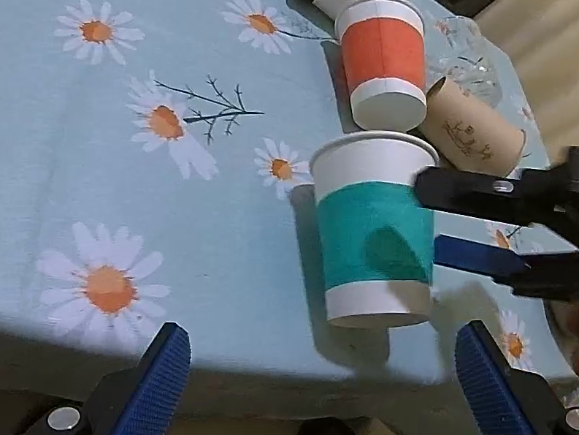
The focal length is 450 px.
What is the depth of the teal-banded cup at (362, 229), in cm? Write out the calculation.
True size ~ 5.8 cm
Edge pixels: (319, 229), (433, 229)
Size in the image = 433 - 319 = 114 px
Depth = focal length * true size / size in the image = 450 * 5.8 / 114 = 22.9 cm
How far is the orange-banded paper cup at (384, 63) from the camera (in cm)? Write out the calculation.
True size ~ 6.0 cm
Edge pixels: (344, 66), (424, 62)
Size in the image = sqrt((424 - 344)**2 + (66 - 62)**2) = 80 px
Depth = focal length * true size / size in the image = 450 * 6.0 / 80 = 33.8 cm
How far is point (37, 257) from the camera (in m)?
0.165
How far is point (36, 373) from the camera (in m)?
0.180
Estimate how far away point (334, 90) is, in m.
0.340
